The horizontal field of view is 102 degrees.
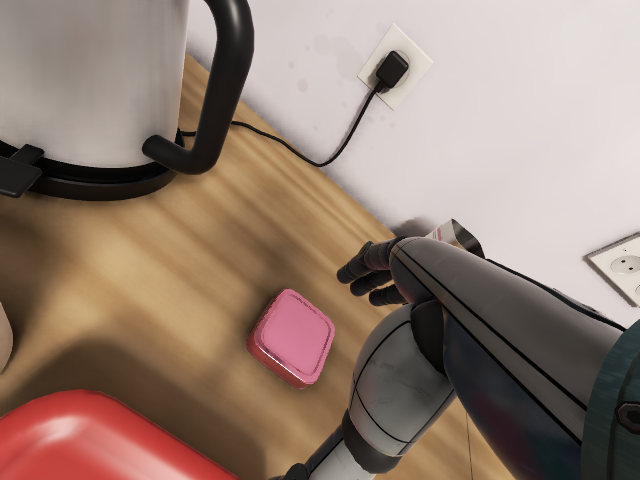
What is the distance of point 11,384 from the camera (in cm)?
15.4

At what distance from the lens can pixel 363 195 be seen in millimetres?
539

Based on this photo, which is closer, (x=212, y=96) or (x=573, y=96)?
(x=212, y=96)

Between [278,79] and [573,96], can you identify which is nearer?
[573,96]

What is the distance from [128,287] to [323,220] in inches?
10.80

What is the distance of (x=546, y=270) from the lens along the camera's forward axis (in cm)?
49.3

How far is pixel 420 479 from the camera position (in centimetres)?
26.4

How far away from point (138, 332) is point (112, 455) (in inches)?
3.93

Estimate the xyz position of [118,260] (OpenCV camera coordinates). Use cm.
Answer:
(-17.2, 1.7, 22.3)

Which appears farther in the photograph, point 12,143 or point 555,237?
point 555,237

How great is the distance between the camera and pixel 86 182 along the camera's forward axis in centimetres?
22.4

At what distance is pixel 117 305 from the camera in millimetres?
205

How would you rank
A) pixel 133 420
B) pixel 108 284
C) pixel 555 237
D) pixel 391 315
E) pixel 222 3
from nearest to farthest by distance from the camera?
pixel 391 315, pixel 133 420, pixel 222 3, pixel 108 284, pixel 555 237

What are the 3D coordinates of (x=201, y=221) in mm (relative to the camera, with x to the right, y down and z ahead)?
(-132, -21, 292)

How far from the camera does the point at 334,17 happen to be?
1.309 feet

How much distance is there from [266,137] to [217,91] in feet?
0.979

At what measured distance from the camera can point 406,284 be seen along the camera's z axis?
98 mm

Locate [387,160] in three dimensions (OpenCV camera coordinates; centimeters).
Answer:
(12.5, -14.7, 48.5)

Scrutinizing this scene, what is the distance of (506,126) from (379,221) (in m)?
0.250

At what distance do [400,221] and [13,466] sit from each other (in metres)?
0.539

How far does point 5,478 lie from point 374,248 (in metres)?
0.182

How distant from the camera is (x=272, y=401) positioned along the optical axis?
0.749 feet

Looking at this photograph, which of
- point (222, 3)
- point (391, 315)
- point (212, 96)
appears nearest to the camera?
point (391, 315)
